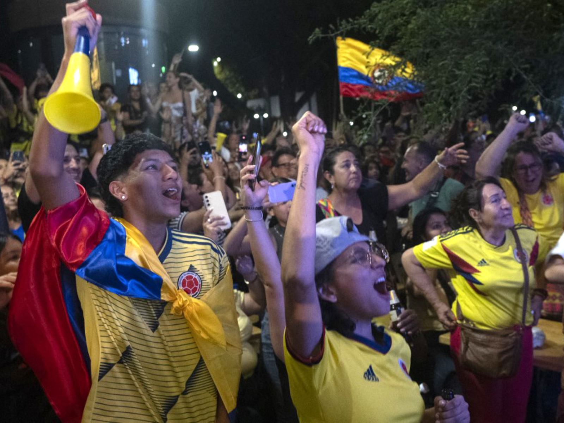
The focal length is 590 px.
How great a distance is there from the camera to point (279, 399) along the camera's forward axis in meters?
3.80

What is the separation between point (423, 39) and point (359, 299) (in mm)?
3321

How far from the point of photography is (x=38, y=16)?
1048 cm

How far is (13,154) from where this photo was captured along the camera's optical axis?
15.9ft

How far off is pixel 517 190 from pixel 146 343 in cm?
377

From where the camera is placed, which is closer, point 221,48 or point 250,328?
point 250,328

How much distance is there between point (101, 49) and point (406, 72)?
699 centimetres

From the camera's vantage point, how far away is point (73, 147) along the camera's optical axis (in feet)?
13.6

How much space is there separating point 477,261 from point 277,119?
37.1 ft

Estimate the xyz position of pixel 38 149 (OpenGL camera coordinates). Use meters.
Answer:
(-0.79, 0.20, -1.94)

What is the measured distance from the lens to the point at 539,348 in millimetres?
4104

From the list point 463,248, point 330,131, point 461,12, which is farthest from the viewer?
point 330,131

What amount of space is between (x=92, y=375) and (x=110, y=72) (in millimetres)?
9584

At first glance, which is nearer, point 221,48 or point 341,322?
point 341,322

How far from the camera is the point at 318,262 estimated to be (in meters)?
2.11

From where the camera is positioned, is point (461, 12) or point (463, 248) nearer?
point (463, 248)

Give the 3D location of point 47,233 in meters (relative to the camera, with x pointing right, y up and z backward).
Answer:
(-0.81, -0.08, -2.08)

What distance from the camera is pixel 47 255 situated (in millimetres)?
2139

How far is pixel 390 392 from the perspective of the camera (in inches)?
80.0

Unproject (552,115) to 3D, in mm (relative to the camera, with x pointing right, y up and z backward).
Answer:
(2956, 1049, -6461)

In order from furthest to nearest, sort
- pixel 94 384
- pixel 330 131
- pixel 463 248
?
pixel 330 131, pixel 463 248, pixel 94 384

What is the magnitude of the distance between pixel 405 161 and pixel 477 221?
1.89 m

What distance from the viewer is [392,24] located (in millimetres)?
5024
